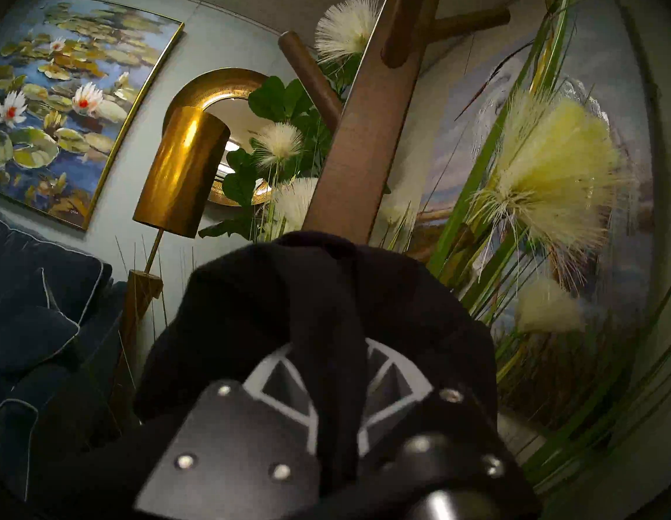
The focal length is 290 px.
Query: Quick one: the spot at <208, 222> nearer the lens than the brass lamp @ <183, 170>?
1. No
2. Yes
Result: 1
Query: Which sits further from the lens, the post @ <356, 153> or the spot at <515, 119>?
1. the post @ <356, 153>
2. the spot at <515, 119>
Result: 1
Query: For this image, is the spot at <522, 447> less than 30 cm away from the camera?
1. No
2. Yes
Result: 1
